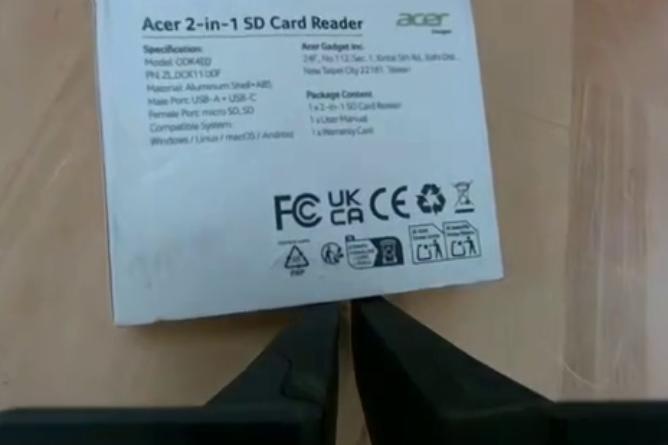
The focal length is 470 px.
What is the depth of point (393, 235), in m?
0.089
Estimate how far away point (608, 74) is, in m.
0.134
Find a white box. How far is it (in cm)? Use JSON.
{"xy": [297, 159], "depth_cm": 8.7}
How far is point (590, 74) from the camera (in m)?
0.133
